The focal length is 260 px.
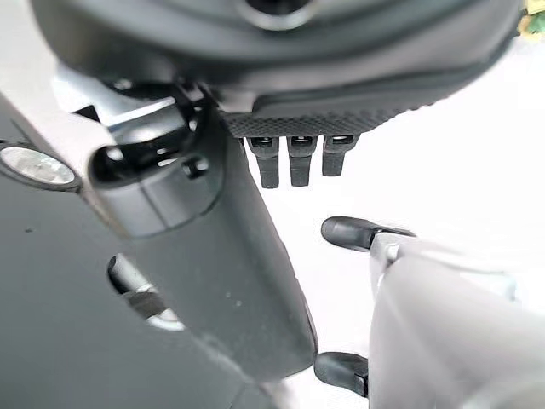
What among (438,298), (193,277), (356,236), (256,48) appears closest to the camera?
(256,48)

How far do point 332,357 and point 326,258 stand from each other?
217 mm

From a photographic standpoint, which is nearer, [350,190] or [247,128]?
[247,128]

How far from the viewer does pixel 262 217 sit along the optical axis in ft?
0.245

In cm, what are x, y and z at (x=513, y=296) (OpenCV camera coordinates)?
(16.4, 5.7, 16.8)

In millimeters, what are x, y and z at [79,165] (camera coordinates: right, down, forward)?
(-510, -124, 688)

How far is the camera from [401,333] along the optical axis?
4.99 inches

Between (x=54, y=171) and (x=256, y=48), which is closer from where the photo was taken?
(x=256, y=48)

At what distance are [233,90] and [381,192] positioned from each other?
549mm

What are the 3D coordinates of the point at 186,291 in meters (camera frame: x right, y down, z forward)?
(-0.023, 0.022, 0.070)

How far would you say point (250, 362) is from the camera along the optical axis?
95 millimetres

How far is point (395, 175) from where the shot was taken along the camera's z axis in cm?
53.7

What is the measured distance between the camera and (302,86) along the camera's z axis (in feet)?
0.171

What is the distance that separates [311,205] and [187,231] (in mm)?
530

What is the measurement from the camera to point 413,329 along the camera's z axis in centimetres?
12.2

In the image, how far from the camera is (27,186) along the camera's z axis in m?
0.568

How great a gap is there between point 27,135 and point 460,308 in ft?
3.376

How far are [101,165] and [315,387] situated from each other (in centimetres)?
67.2

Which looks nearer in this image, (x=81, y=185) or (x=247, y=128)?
(x=247, y=128)

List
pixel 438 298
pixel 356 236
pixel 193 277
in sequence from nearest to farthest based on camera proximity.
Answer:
pixel 193 277, pixel 438 298, pixel 356 236

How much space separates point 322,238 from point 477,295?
0.448 m

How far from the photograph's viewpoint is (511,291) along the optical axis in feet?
0.535

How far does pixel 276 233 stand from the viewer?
0.274ft
